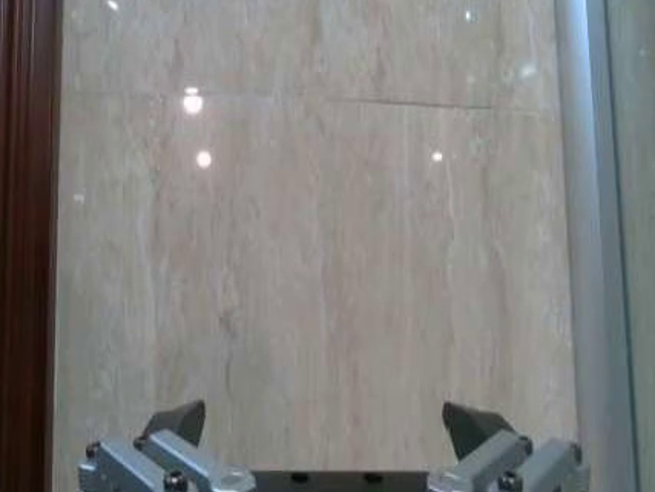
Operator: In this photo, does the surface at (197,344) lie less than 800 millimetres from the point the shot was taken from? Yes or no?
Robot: Yes
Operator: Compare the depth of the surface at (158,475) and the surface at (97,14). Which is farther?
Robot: The surface at (97,14)
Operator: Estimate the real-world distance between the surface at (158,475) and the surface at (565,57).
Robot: 534 millimetres
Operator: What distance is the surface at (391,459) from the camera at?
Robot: 461 millimetres
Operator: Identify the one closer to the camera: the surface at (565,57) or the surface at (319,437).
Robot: The surface at (319,437)
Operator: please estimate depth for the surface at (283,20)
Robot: 484 millimetres
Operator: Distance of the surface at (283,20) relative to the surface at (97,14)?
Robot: 174 millimetres
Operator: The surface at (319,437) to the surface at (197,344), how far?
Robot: 128 millimetres
